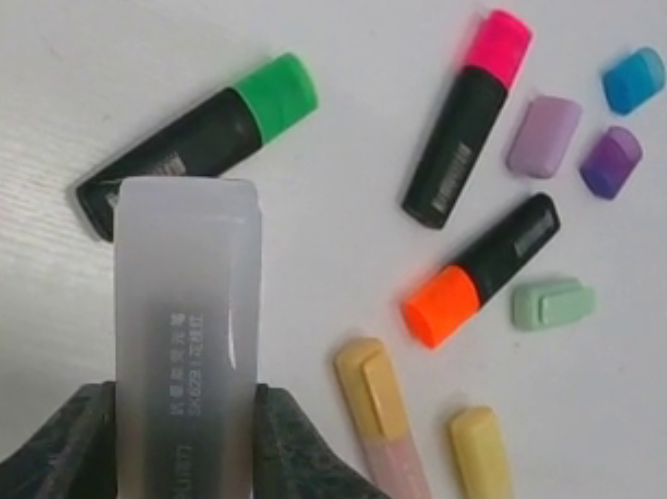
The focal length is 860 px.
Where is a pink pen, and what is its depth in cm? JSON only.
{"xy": [360, 364], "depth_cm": 36.5}
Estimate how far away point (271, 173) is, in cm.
34.9
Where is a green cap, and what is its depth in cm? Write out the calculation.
Location: (280, 92)
Edges: (261, 69), (295, 122)
Span in the image = √((295 − 261)² + (122 − 69)²) = 63 px
True span ≈ 2.4 cm
Depth = focal length × true span ÷ span in the image = 860 × 2.4 ÷ 63 = 32.8 cm
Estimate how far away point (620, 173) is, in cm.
44.4
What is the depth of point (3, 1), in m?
0.287
